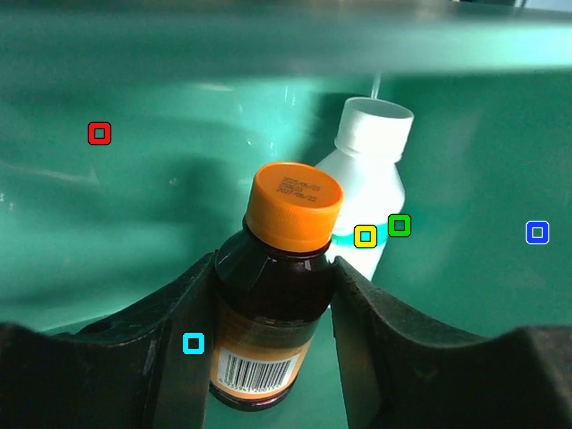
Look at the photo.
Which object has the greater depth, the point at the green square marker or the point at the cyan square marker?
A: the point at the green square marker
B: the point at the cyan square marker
A: the point at the green square marker
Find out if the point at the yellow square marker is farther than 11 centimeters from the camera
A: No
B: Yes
B: Yes
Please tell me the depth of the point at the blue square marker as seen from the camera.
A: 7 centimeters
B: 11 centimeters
B: 11 centimeters
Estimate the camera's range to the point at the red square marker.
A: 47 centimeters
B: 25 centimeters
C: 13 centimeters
C: 13 centimeters
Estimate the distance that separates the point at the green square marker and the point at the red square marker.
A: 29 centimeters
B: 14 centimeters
B: 14 centimeters
